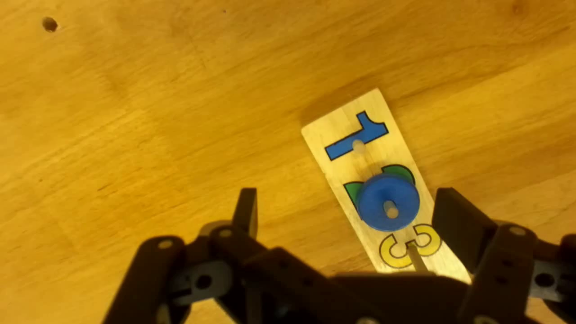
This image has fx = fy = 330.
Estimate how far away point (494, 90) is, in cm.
20.4
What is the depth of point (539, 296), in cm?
11.4
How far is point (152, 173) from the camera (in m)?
0.239
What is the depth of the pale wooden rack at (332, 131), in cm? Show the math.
Real span: about 5.7 cm
Edges: (349, 221), (424, 183)
Apparent span = sqrt((424 - 349)^2 + (221 - 183)^2) = 84 px
Depth = focal length * real span / apparent span = 330 * 5.7 / 84 = 22.4 cm
